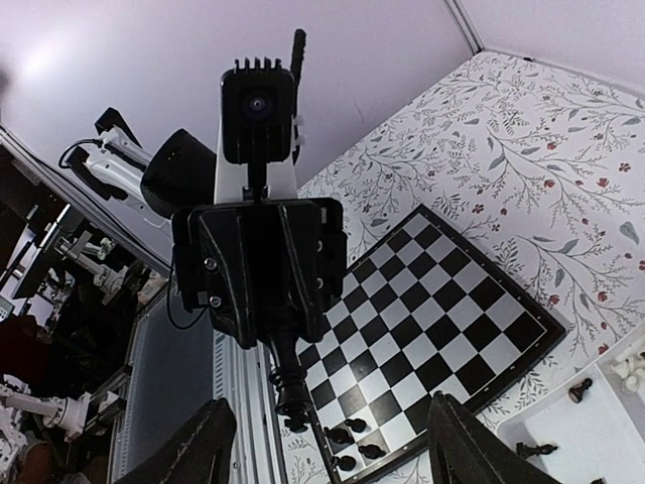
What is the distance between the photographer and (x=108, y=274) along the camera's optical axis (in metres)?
1.306

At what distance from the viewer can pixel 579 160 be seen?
0.358 meters

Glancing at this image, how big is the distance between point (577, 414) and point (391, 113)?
0.743m

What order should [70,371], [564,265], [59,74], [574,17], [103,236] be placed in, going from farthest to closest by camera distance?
[70,371] → [103,236] → [59,74] → [574,17] → [564,265]

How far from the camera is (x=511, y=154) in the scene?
444mm

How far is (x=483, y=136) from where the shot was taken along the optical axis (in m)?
0.506

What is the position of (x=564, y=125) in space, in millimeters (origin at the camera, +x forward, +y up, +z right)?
(404, 169, 356)

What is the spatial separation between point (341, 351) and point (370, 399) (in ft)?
0.269

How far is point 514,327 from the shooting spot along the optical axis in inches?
11.54

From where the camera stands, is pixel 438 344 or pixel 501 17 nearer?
pixel 438 344

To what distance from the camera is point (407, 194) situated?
542mm

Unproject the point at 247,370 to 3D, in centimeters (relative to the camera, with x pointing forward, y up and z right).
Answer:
(52.4, -21.3, -12.5)

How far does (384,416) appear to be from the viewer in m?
0.322

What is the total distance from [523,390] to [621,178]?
10.89 inches

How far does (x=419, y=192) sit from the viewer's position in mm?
527

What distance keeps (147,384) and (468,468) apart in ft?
2.759

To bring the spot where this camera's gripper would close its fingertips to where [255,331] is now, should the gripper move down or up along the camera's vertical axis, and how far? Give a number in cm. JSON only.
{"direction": "up", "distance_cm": 1.8}

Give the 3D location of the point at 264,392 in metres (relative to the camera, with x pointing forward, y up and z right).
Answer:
(0.470, -0.226, -0.088)

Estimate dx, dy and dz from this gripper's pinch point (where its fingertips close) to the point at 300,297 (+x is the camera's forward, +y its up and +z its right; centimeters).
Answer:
(3.6, 3.0, -1.0)

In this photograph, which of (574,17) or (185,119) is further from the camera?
(185,119)

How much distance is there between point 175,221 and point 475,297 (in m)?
0.302

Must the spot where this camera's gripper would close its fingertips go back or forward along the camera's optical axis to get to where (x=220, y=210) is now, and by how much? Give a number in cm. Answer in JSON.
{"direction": "forward", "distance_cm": 7.3}

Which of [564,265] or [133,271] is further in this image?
[133,271]

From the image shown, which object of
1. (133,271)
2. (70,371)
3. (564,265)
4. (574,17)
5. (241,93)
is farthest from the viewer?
(70,371)

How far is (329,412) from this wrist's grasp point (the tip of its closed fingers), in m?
0.310

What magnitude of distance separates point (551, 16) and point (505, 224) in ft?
1.338

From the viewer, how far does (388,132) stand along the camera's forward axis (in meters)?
0.704
